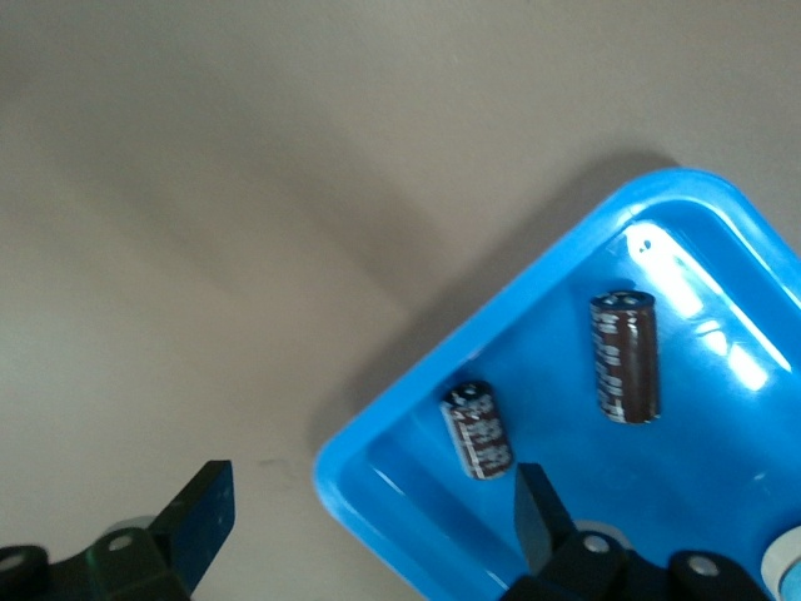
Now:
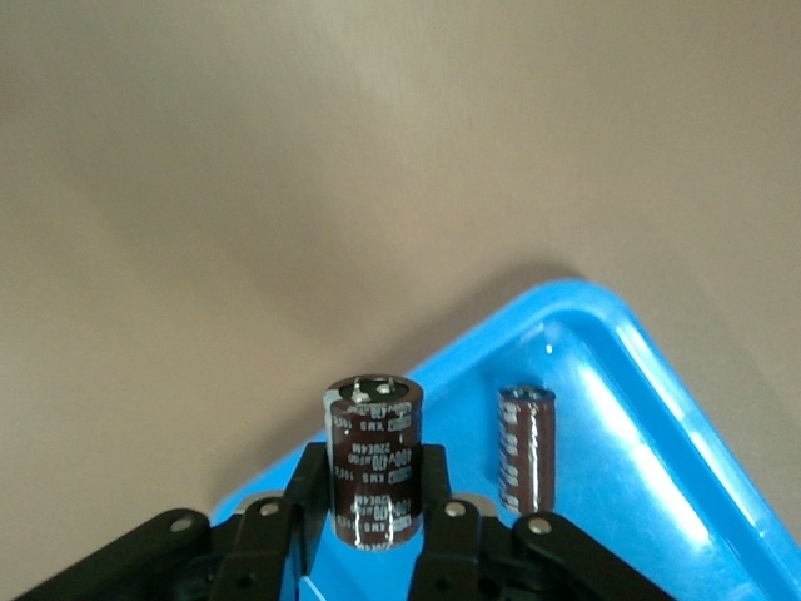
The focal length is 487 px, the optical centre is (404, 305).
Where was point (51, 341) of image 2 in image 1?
[129, 317]
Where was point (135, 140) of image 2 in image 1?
[158, 96]
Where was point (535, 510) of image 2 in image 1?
[642, 418]
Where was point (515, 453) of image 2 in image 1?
[616, 364]
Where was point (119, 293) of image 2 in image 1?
[181, 261]
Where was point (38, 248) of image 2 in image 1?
[92, 229]
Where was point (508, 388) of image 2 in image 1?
[600, 297]
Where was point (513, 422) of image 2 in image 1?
[612, 332]
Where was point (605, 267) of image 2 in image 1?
[699, 145]
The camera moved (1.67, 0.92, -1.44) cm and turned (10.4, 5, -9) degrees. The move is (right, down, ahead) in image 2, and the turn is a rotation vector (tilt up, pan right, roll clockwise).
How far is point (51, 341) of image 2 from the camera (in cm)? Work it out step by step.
In image 1: (129, 317)
Lens distortion: small
Without the rotation = (129, 317) rotated by (-10.4, -5, 9) degrees = (60, 359)
Shift in y = 359 − 341 = 18 px
Pixels from centre = 359 − 305 = 54 px
Depth = (focal length × move down − pixels from centre × move ahead) ÷ shift = (487 × 0.92 − 54 × (-1.44)) ÷ 18 = (448.04 − (-77.76)) ÷ 18 = 525.8 ÷ 18 = 29.2 cm
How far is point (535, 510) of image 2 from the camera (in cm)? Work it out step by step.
In image 1: (642, 418)
Lens distortion: small
Without the rotation = (642, 418) rotated by (-10.4, -5, 9) degrees = (577, 544)
Shift in x = 577 − 535 = 42 px
Pixels from centre = 577 − 404 = 173 px
Depth = (focal length × move right − pixels from centre × move ahead) ÷ shift = (487 × 1.67 − 173 × (-1.44)) ÷ 42 = (813.29 − (-249.12)) ÷ 42 = 1062.41 ÷ 42 = 25.3 cm
